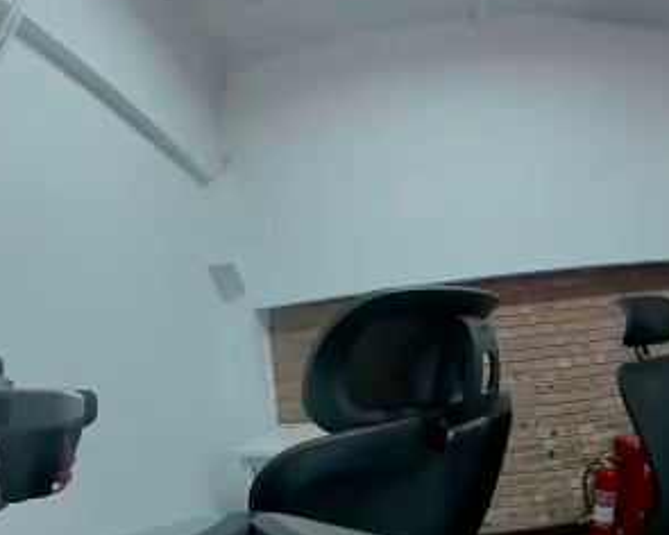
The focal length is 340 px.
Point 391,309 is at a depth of forty centimetres.
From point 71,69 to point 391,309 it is one hundred thirty-seven centimetres.
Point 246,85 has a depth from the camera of two hundred twenty-three centimetres.
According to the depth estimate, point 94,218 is ninety-nine centimetres from the camera.
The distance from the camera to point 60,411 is sixteen centimetres.
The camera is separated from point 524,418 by one hundred sixty-two centimetres.
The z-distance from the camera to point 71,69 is ninety-six centimetres.
